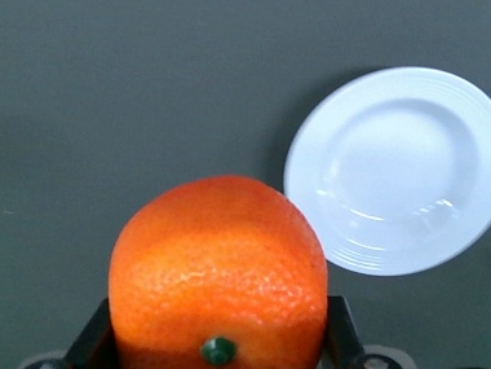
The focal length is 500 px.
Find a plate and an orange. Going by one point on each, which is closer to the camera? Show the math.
Plate: at (401, 162), depth: about 50.0 cm
Orange: at (220, 268), depth: about 12.8 cm
Depths: 12.8 < 50.0
Closer to the camera: orange
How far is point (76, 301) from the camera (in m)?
0.557
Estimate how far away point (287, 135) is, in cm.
49.4
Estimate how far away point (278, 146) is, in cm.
49.8
